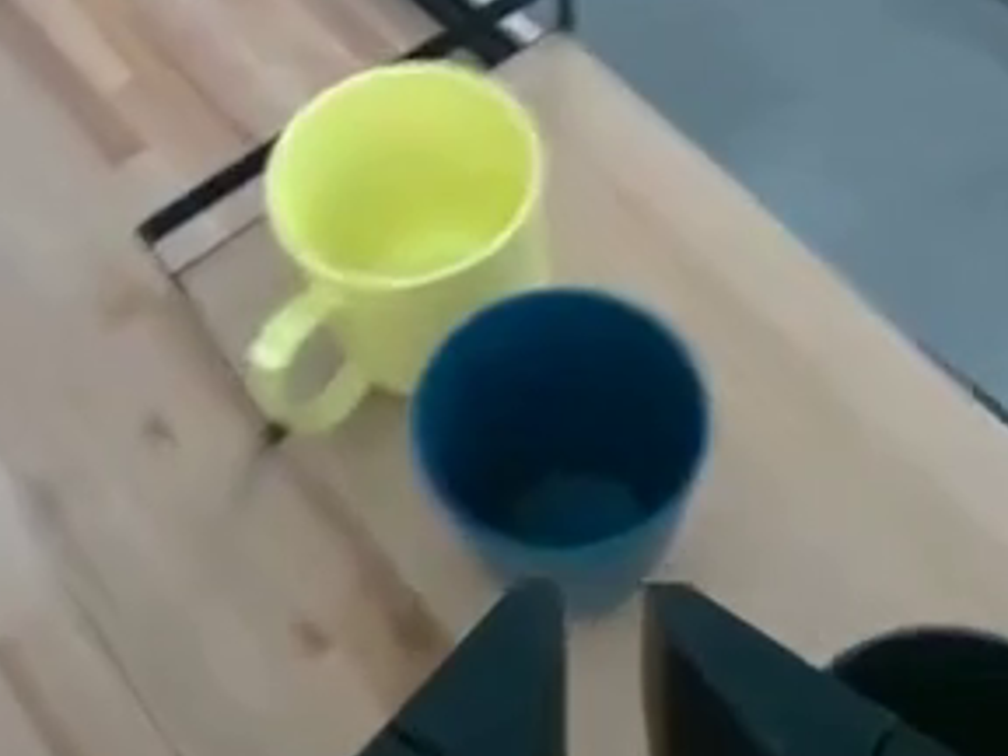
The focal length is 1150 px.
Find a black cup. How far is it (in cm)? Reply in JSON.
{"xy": [971, 687], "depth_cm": 25.6}
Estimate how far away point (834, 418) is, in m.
0.404
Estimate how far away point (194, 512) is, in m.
0.573
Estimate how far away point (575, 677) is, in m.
0.370
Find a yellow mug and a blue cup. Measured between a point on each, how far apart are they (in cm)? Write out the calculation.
Yellow mug: at (404, 162), depth ≈ 39.8 cm
Blue cup: at (561, 414), depth ≈ 36.2 cm
Gap across the image ≈ 10.3 cm
Depth gap = 39.8 − 36.2 = 3.6 cm
Straight-line distance = √(gap across the image² + depth gap²) = √(10.3² + 3.6²) = 10.9 cm
